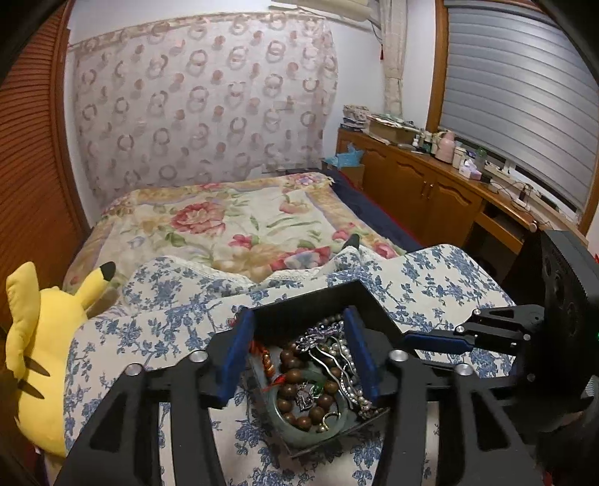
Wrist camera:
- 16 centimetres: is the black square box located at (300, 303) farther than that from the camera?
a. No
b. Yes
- b
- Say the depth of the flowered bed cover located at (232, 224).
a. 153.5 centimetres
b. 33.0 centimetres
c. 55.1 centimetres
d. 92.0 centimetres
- d
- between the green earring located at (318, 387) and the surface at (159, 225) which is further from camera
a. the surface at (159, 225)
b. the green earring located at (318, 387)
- a
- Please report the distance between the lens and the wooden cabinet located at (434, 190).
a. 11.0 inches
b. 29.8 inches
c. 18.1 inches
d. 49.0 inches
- d
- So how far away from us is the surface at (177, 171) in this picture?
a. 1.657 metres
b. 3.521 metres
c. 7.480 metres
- a
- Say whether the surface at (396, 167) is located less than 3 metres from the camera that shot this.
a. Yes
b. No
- a
